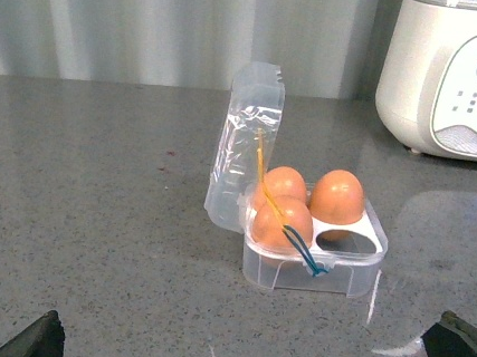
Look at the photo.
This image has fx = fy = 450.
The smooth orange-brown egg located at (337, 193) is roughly 39 mm across.
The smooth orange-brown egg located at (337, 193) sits 331 mm from the camera.
